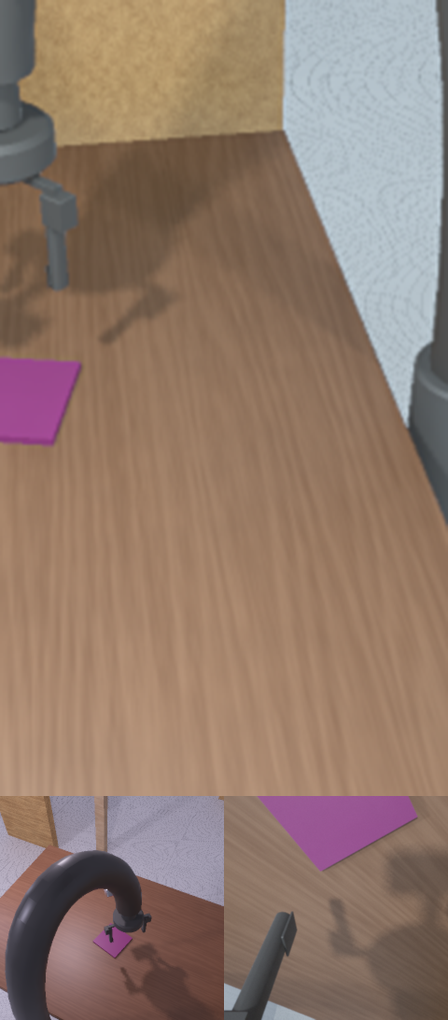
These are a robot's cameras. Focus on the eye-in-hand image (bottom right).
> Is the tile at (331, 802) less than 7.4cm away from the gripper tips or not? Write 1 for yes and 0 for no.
0
